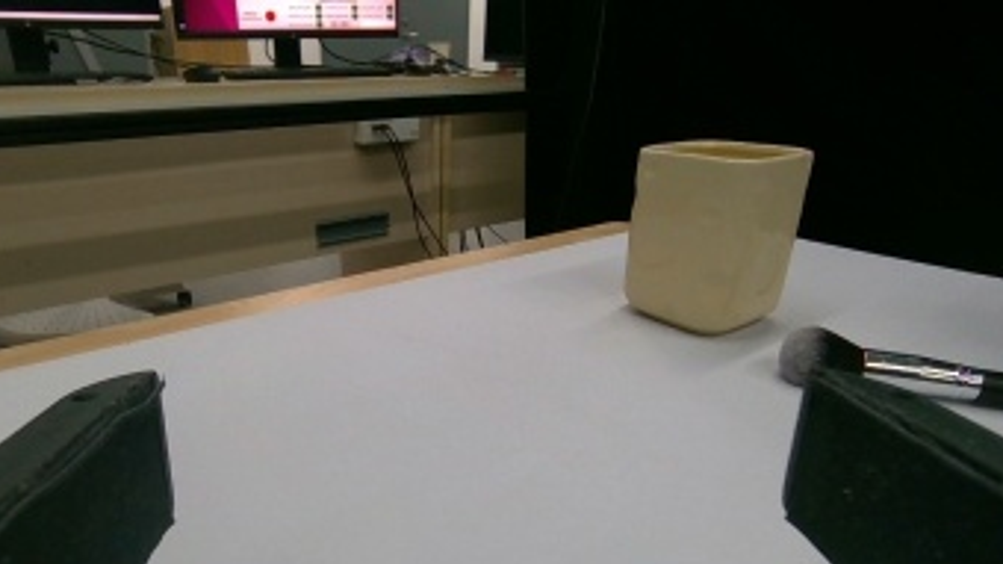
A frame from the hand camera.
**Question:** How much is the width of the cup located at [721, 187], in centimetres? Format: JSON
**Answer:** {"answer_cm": 9.6}

